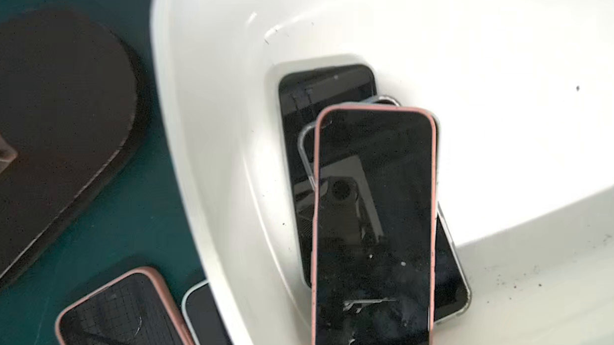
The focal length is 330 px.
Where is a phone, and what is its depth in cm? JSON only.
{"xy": [373, 274], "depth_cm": 20.2}
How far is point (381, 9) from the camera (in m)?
0.249
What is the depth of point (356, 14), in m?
0.248
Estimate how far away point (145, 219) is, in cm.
24.0
